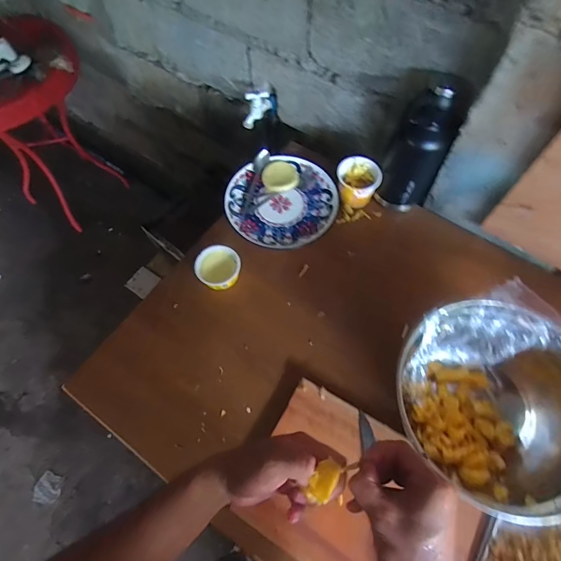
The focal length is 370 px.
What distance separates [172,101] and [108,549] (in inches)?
56.01

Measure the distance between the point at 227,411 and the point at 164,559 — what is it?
1.151 feet

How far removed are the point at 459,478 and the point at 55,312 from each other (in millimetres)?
1700

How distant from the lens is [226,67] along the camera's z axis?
111.5 cm

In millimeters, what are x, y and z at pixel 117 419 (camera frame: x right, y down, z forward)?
(-308, 261, 694)

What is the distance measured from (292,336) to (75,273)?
1.426 metres

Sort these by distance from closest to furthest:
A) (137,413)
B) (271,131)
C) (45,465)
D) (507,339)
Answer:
(507,339), (137,413), (271,131), (45,465)

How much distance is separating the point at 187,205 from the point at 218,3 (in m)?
0.680

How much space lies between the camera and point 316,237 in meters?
0.850

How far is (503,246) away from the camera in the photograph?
86.0 centimetres

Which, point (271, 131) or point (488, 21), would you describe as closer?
point (488, 21)

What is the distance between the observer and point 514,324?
586 millimetres

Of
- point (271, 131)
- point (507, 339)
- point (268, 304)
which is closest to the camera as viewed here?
point (507, 339)

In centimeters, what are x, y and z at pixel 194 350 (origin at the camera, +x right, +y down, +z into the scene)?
(-17.7, 14.3, 75.4)

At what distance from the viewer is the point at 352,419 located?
0.669 m

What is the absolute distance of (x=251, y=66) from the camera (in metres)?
1.013

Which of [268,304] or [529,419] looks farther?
[268,304]

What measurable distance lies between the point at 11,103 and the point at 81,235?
26.80 inches

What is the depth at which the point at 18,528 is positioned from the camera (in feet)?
4.521

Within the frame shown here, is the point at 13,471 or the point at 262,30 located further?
the point at 13,471

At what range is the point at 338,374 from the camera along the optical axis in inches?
29.15

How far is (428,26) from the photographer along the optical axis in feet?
2.199

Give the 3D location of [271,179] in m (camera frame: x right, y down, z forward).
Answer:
(-0.022, -0.255, 0.927)
